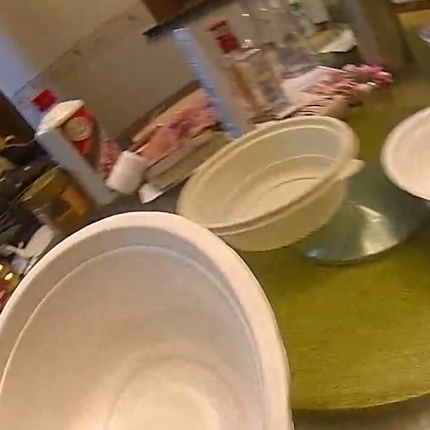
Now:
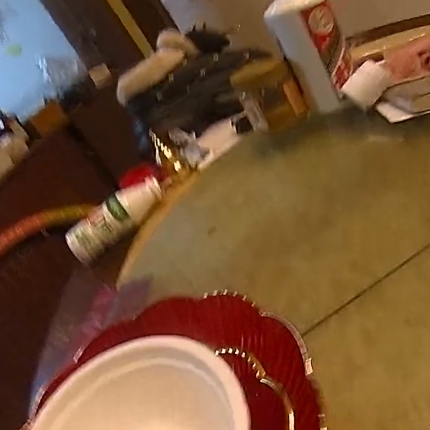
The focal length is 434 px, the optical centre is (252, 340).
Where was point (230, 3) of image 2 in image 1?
[71, 84]
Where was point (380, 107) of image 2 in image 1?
[141, 189]
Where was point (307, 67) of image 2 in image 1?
[79, 171]
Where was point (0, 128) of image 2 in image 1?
out of view
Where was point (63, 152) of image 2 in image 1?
out of view
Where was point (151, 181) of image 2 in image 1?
out of view
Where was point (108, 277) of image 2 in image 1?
out of view
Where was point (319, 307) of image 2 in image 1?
hidden
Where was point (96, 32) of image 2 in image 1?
out of view
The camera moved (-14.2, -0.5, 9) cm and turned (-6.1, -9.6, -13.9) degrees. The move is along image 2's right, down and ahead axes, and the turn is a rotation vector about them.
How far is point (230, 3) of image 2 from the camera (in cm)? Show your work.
Same point in image 1: (71, 84)
Lens distortion: too large to triangulate
Estimated depth ≈ 143.2 cm
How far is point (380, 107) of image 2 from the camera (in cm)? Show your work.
Same point in image 1: (141, 189)
Lens distortion: too large to triangulate
Estimated depth ≈ 42.4 cm
